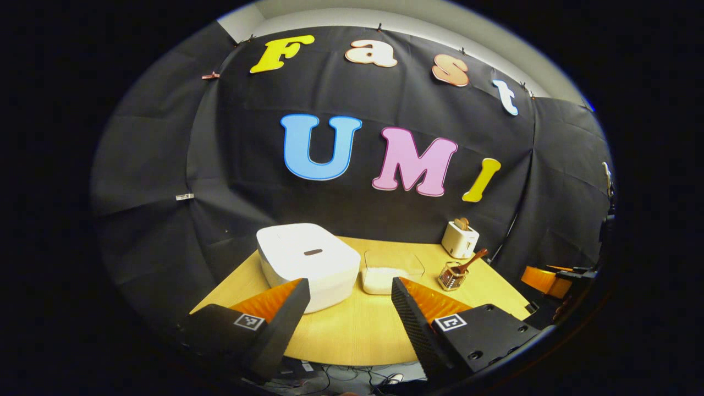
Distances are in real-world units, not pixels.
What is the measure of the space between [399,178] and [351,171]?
212 millimetres

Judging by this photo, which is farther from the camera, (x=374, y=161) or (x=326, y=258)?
(x=374, y=161)

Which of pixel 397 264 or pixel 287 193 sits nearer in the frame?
pixel 397 264

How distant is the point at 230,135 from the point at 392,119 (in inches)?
29.94

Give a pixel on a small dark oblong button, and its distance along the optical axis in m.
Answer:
(313, 252), 0.440 m

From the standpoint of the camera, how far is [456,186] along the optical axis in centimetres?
76.0

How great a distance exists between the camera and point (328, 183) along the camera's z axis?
773 mm

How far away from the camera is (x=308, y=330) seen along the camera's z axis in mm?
338

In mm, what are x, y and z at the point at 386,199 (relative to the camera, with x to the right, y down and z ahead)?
(157, -18, 808)

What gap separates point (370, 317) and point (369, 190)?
57.9cm

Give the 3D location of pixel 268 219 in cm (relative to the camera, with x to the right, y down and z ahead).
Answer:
(-45.8, 10.1, 87.7)

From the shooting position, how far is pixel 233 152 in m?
0.69

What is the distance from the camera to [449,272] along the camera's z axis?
543 mm

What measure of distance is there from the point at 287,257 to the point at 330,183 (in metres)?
0.46

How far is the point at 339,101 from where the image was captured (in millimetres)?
609

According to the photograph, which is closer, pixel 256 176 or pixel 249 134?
pixel 249 134

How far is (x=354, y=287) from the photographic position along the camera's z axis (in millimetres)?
547

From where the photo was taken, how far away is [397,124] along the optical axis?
0.65 metres
